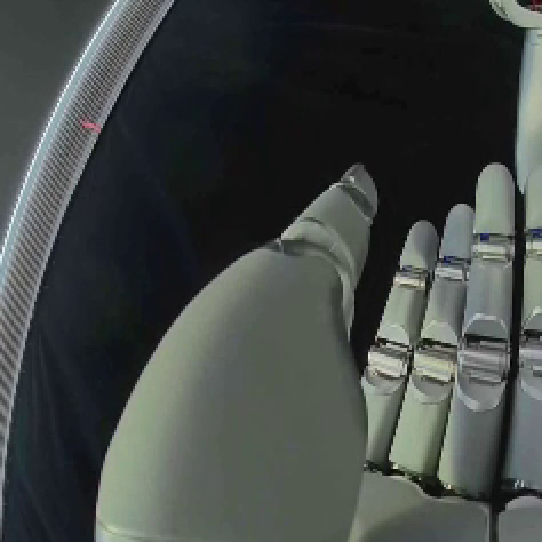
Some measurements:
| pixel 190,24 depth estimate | 110.1 centimeters. |
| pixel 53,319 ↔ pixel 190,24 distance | 104.4 centimeters. |
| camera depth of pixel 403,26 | 69.4 centimeters. |
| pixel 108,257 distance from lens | 96.1 centimeters. |
